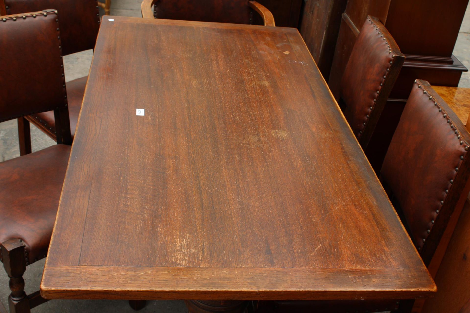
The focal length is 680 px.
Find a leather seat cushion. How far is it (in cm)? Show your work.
Pixel: (73, 108)
Endpoints: (43, 130), (87, 76)
Span in pixels = sqrt((87 - 43)^2 + (130 - 76)^2) = 70 px
True span ≈ 26.3 cm
Depth = focal length * true span / span in pixels = 680 * 26.3 / 70 = 255.5 cm
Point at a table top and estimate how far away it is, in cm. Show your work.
Pixel: (221, 177)
Endpoints: (77, 126), (435, 289)
Span in pixels = sqrt((435 - 77)^2 + (289 - 126)^2) = 393 px
True span ≈ 102.8 cm
Depth = focal length * true span / span in pixels = 680 * 102.8 / 393 = 177.9 cm
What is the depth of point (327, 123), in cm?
203.1
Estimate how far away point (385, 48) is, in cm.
215.2
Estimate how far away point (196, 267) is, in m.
1.56
